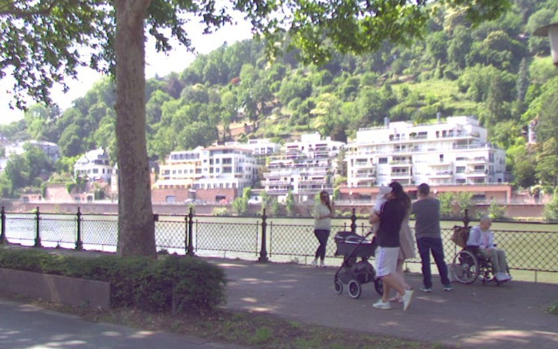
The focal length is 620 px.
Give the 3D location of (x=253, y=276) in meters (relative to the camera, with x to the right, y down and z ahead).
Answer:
(-0.52, 1.97, 12.29)

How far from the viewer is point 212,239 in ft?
54.0

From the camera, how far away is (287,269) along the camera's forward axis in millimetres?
13421

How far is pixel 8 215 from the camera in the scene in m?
21.1

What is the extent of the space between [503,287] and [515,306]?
193 centimetres

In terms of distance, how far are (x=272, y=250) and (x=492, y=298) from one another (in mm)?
6568

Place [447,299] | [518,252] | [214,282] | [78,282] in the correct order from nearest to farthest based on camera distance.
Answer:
1. [214,282]
2. [78,282]
3. [447,299]
4. [518,252]

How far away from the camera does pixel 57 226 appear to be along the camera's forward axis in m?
19.2

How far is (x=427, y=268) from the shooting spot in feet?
33.9

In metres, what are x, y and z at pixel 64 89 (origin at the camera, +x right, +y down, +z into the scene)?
(-7.79, -2.98, 22.11)

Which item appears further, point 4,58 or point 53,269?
point 4,58

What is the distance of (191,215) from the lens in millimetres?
16798

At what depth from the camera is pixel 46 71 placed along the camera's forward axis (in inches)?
941

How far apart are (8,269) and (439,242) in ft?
23.6

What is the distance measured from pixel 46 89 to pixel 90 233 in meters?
8.29

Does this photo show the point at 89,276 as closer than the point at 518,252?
Yes

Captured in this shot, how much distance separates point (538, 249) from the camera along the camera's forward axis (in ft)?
38.3

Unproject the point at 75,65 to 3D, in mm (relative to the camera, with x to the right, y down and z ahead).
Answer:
(-7372, -3833, 22096)

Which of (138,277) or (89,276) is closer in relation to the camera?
(138,277)

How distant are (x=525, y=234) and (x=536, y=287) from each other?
54.3 inches

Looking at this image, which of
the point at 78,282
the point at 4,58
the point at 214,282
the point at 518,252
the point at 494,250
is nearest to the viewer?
the point at 214,282

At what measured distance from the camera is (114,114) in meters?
11.4

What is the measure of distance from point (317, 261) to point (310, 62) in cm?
698
